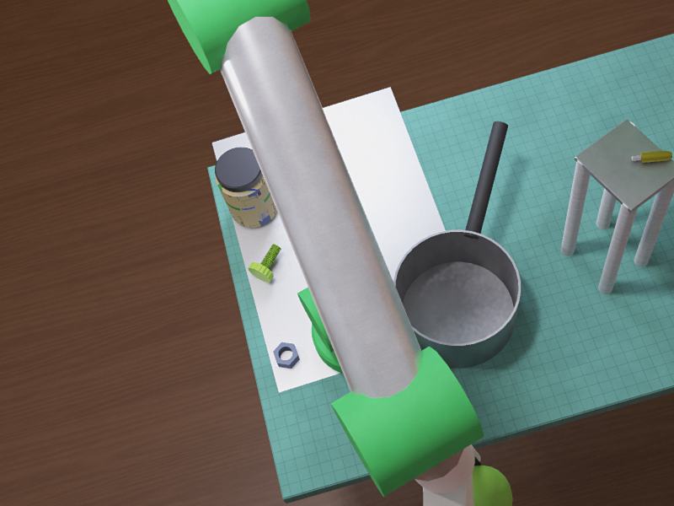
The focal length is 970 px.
the plug at [653, 156] distance from viewpoint: 3.8 ft
the nut at [282, 349] observed depth: 4.6 ft
the surface at [295, 352] distance from lens: 4.5 ft
the bolt at [265, 265] compared to the surface at [268, 113], nearer: the surface at [268, 113]
distance from camera to the jar at [244, 187]: 4.5 ft
estimated 3D distance, the jar at [244, 187] to the plug at [653, 156]: 1.8 ft
the surface at [129, 277] camera range: 8.3 ft
